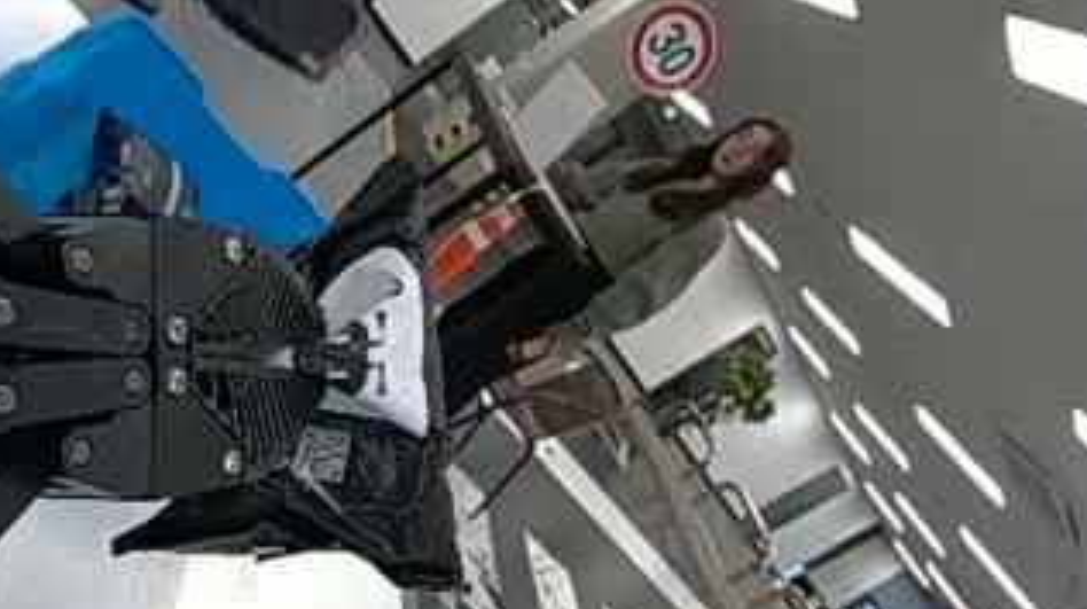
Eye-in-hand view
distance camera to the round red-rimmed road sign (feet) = 11.7
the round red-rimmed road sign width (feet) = 1.4
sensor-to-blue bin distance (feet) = 1.8
